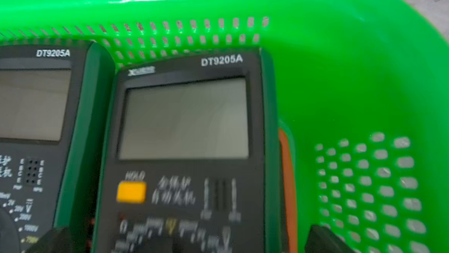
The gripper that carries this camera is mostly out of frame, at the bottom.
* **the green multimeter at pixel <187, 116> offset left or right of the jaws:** 0.1 inches to the left
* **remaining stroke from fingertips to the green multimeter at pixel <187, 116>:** 1.6 inches
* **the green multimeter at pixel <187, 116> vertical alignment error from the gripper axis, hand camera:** 1.1 inches up
